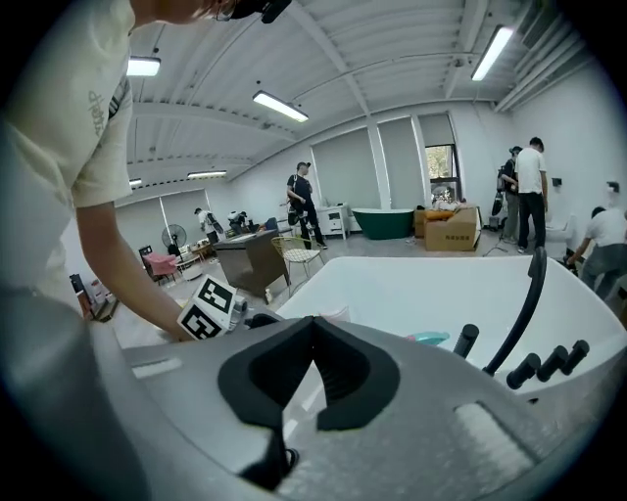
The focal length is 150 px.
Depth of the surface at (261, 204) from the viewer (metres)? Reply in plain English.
I'd estimate 4.87 metres.

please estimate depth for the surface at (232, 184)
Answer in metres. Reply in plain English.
About 5.28 metres from the camera.

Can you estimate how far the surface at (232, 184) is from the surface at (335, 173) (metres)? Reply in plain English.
roughly 4.31 metres

